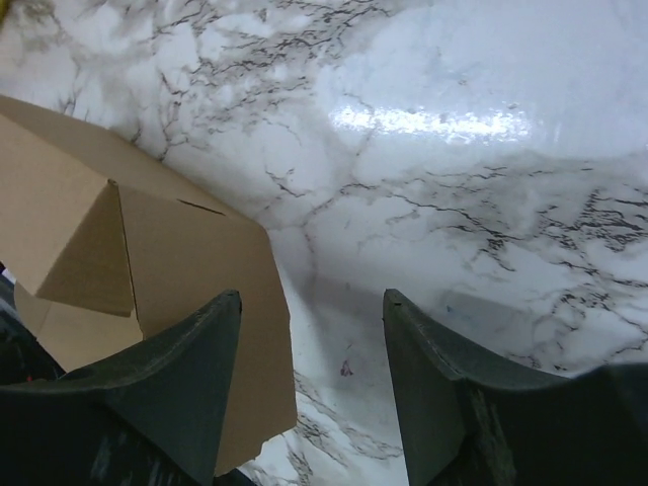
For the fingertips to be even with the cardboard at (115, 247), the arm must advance 1.2 cm.
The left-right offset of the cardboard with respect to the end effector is 7.1 cm left.
